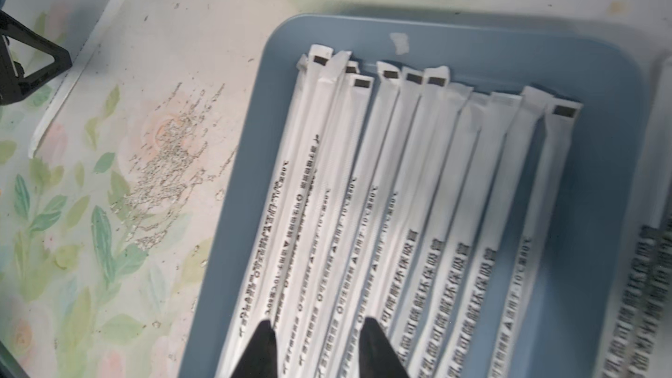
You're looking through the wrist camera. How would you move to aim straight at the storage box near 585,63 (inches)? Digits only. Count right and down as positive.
5.5, -2.1
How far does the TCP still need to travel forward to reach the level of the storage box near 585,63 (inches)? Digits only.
3.9
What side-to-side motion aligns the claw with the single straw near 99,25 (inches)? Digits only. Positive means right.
-8.5
